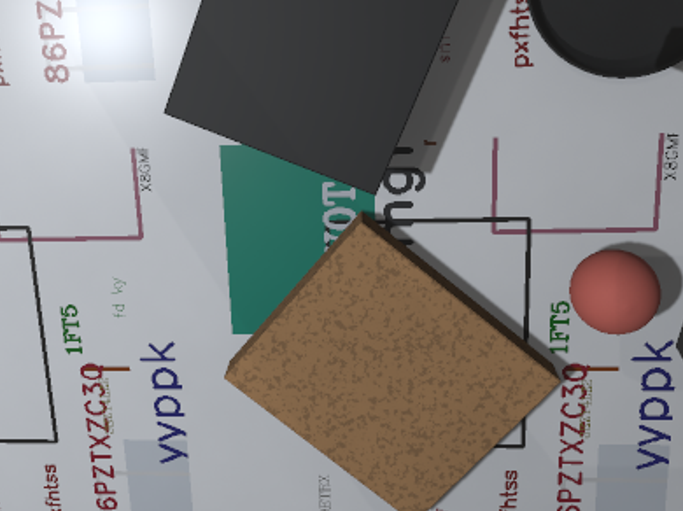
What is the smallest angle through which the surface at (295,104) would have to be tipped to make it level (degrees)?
0
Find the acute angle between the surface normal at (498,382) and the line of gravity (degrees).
0
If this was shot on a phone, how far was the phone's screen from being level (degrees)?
20
